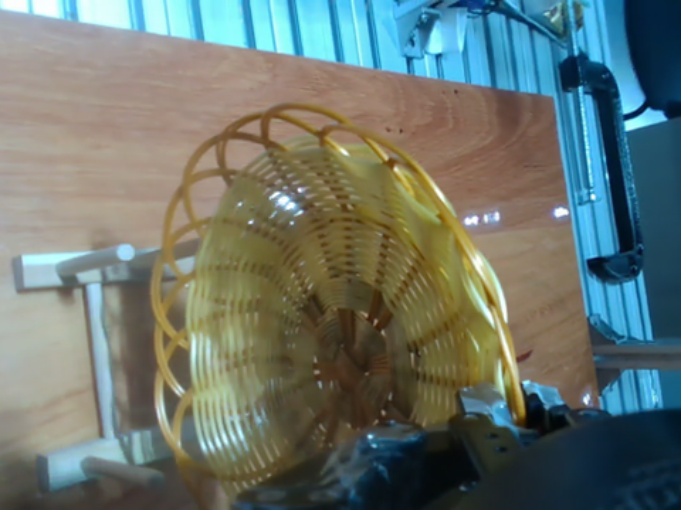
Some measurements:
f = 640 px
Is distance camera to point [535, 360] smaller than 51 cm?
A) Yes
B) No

B

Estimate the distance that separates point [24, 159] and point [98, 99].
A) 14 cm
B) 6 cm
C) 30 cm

B

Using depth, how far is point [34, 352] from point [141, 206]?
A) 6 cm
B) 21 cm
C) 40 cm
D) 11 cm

D

